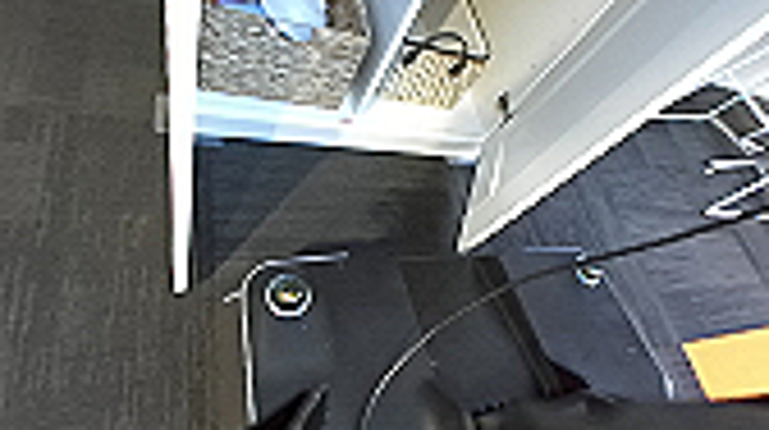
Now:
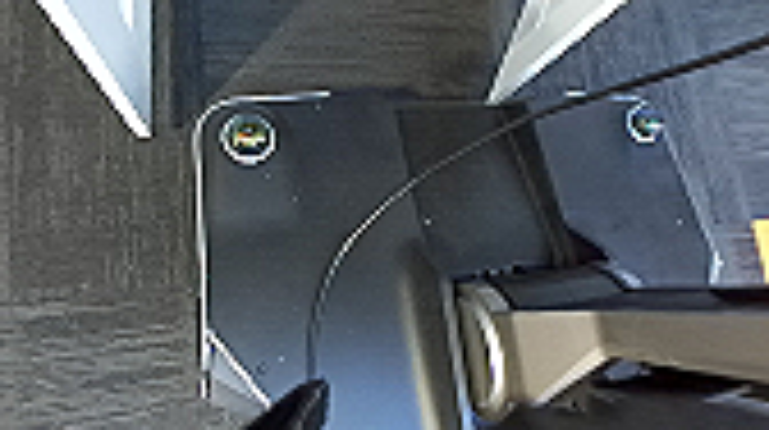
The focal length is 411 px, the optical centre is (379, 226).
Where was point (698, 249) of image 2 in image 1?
[650, 372]
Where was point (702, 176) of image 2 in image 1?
[635, 307]
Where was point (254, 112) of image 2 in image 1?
[292, 271]
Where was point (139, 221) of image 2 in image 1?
[143, 375]
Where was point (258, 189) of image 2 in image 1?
[297, 340]
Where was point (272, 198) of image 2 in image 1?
[309, 348]
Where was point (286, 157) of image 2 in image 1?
[318, 311]
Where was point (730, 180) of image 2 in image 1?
[656, 309]
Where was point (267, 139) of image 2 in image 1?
[304, 295]
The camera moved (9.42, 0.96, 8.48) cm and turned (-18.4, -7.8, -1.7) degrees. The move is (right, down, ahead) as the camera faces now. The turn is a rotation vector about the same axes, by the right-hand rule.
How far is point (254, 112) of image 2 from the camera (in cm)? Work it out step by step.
Same point in image 1: (292, 271)
Lens distortion: small
With the camera's turn undone = (292, 271) rotated by (18.4, 7.8, 1.7) degrees = (349, 136)
Disparity in x = 349 - 254 = 95 px
Pixels from centre = 349 - 379 = -30 px
Depth = (focal length · move right - pixels from centre · move ahead) / disparity = (411 · 9.42 - (-30) · 8.48) / 95 = (3871.62 - (-254.4)) / 95 = 4126.02 / 95 = 43.4 cm
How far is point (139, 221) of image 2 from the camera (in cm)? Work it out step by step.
Same point in image 1: (143, 375)
Lens distortion: small
With the camera's turn undone = (143, 375) rotated by (18.4, 7.8, 1.7) degrees = (221, 227)
Disparity in x = 221 - 139 = 82 px
Pixels from centre = 221 - 379 = -158 px
Depth = (focal length · move right - pixels from centre · move ahead) / disparity = (411 · 9.42 - (-158) · 8.48) / 82 = (3871.62 - (-1339.84)) / 82 = 5211.46 / 82 = 63.6 cm
